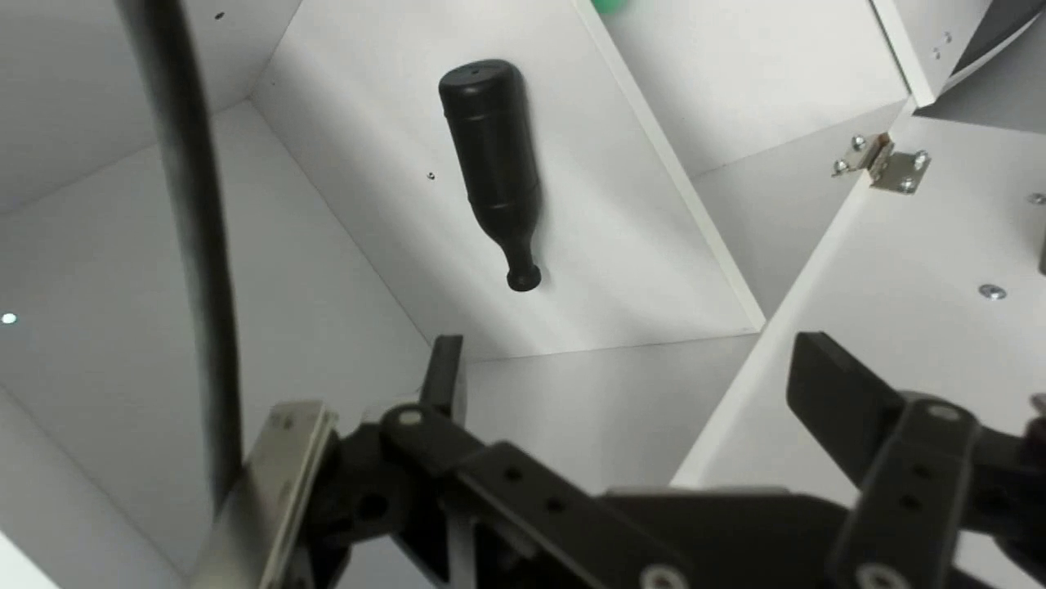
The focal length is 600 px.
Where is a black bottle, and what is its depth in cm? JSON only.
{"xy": [480, 87], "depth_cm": 24.9}
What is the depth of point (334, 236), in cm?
43.8
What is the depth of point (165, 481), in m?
0.349
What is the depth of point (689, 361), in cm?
29.2
